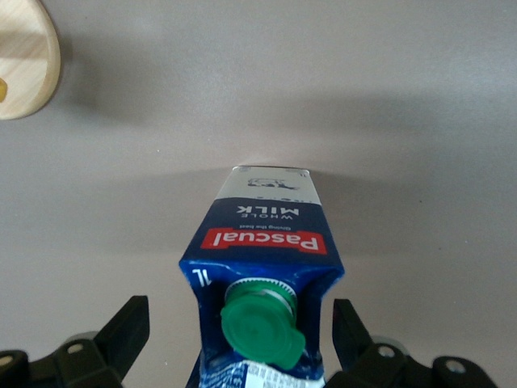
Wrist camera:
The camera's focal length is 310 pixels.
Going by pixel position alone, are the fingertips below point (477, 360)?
No.
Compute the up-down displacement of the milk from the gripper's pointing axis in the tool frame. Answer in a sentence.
The vertical component of the milk's offset from the gripper axis, in the wrist image, is 3.6 cm up.
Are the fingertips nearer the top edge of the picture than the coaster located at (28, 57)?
No.
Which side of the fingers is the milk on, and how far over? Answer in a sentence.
The TCP must translate sideways to align with the milk, by 1.1 cm to the right.
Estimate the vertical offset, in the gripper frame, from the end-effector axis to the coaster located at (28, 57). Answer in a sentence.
The gripper's vertical error to the coaster located at (28, 57), expressed in its own frame, is 17.6 cm up.
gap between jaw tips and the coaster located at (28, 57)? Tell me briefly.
Distance from the fingertips to the coaster: 29.3 cm.
